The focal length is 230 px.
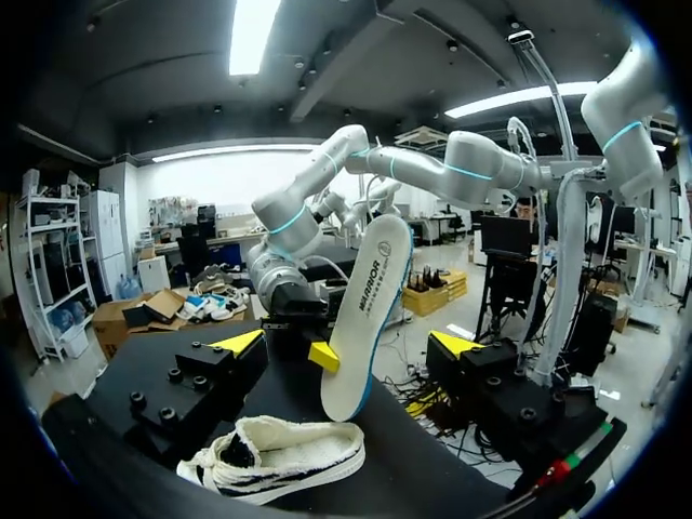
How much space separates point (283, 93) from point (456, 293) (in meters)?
4.263

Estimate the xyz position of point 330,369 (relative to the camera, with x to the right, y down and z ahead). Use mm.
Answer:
(-21, 136, 245)

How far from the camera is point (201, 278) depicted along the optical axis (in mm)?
1339

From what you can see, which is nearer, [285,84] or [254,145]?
[285,84]

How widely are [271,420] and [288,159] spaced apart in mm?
5002

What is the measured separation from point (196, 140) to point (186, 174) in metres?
0.789

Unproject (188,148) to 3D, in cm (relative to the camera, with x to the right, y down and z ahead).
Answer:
(-307.8, -202.6, 327.2)

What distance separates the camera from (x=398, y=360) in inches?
59.92

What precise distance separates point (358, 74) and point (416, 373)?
4076 millimetres

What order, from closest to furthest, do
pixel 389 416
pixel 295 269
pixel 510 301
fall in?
pixel 389 416 < pixel 295 269 < pixel 510 301

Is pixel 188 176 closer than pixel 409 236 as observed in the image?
No

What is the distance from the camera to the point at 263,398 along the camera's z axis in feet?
1.100

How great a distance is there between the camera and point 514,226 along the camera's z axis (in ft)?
3.642

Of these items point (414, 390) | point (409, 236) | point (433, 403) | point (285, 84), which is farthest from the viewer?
point (285, 84)

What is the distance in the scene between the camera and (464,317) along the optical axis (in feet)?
6.690

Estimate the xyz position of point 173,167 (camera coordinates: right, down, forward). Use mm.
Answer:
(-3605, -1787, 3444)

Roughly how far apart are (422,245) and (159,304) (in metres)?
5.819

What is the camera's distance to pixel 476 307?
2217 millimetres

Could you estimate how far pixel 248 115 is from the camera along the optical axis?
3.597 meters

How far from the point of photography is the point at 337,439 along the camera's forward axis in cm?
23.9

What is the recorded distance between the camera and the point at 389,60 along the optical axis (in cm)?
246.9

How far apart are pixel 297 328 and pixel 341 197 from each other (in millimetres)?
1237

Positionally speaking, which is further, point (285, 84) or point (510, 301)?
point (285, 84)
